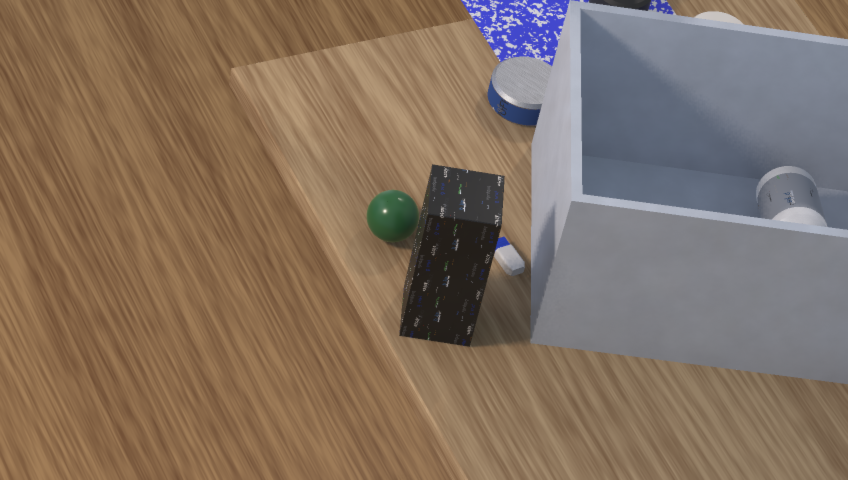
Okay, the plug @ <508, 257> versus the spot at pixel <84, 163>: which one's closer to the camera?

the plug @ <508, 257>

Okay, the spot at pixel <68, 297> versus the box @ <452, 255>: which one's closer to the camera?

the box @ <452, 255>

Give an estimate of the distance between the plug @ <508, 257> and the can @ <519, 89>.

0.24 m

